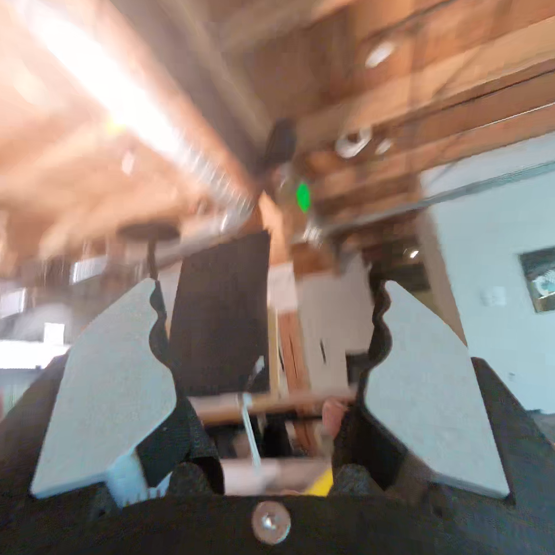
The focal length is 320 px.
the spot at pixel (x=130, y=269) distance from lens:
5.0 m
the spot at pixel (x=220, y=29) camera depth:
2.5 m
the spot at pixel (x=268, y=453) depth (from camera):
2.2 m
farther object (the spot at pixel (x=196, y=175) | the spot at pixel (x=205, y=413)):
The spot at pixel (x=196, y=175)
